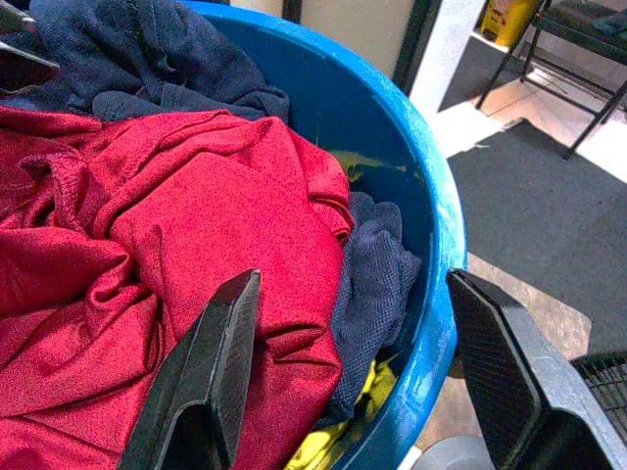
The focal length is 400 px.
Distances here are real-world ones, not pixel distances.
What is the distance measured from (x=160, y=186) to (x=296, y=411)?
10.4 centimetres

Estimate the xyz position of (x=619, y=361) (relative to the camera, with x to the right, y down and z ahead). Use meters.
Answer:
(0.287, 0.125, 0.369)

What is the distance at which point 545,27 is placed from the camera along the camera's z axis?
1.247 m

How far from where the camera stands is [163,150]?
0.179 metres

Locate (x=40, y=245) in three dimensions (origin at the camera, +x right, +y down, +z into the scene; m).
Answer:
(-0.096, 0.006, 0.138)

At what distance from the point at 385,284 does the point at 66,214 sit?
0.129 meters

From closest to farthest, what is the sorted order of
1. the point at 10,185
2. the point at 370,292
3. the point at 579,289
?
the point at 370,292 < the point at 10,185 < the point at 579,289

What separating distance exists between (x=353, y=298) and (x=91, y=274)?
0.325 ft

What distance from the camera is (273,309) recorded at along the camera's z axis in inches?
4.92

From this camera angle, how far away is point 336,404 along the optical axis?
0.413 ft

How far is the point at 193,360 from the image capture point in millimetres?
75

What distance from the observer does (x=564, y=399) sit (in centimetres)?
6.6

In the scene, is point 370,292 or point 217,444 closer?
point 217,444

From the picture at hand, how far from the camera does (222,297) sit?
93 millimetres

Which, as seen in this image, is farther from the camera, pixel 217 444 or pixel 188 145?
pixel 188 145

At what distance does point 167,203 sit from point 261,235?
42mm

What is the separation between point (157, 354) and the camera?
0.419 feet
